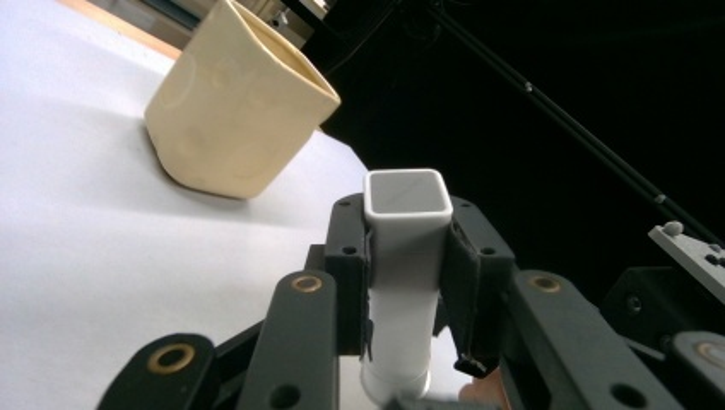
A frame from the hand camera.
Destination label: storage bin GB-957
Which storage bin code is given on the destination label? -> GB-957
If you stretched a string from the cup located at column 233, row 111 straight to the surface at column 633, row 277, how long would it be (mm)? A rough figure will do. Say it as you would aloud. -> Two hundred twenty-three millimetres
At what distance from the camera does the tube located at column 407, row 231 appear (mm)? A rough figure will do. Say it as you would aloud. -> Ninety millimetres
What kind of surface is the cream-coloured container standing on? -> A flat white tabletop
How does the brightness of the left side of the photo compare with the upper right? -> The left side is brightly lit, while the upper right is very dark.
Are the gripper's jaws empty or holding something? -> The jaws are closed around a white object, holding it between them.
